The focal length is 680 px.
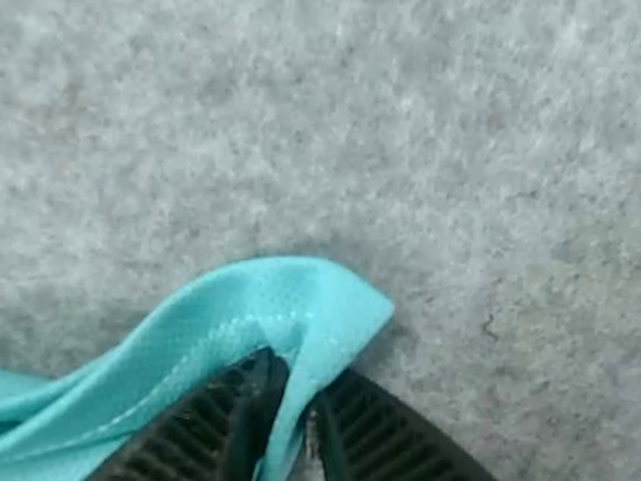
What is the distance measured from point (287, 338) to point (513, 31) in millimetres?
62

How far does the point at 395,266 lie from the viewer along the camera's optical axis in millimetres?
117

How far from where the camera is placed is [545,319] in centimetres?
12.0

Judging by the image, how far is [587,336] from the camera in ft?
0.395

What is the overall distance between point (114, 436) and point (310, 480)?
1.41 inches

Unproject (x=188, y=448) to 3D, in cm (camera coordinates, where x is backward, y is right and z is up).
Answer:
(-9.9, -1.9, -3.0)

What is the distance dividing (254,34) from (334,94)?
1.5 cm

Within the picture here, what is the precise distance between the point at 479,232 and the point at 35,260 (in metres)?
0.074

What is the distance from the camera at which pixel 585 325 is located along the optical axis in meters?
0.120

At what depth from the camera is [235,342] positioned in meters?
0.117

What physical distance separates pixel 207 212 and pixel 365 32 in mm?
38

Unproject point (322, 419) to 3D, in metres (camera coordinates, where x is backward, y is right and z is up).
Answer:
(-0.110, 0.000, -0.029)

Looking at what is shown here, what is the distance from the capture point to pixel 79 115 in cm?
11.1

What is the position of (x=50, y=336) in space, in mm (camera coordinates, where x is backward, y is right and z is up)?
(-117, -46, -16)

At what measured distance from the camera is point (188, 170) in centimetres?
11.3

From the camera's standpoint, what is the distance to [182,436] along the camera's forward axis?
0.101m

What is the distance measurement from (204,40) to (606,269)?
0.253 ft

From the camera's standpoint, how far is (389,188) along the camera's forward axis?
0.114m
